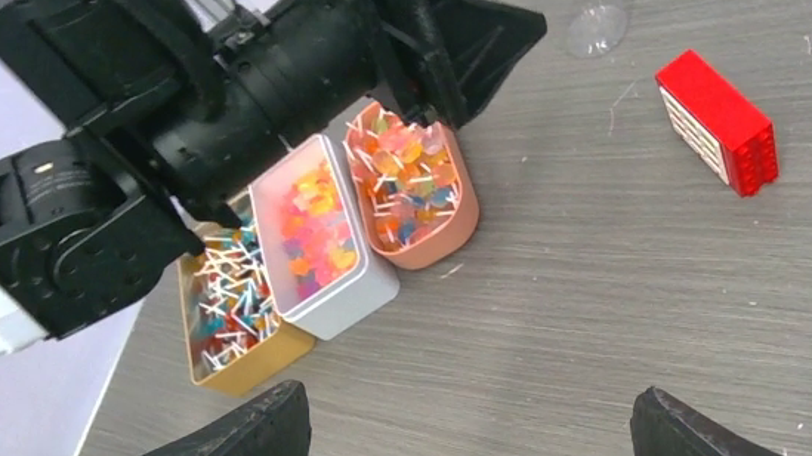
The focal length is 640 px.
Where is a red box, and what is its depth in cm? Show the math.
Pixel: (722, 126)
Edge pixels: (666, 66), (774, 180)
Size in the image = √((774 − 666)² + (180 − 66)²) = 157 px
Physical size ≈ 11.6 cm
Depth = focal length × physical size ÷ size in the image = 640 × 11.6 ÷ 157 = 47.3 cm
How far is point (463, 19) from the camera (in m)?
0.312
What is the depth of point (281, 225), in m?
0.667
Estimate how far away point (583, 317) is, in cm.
50.7
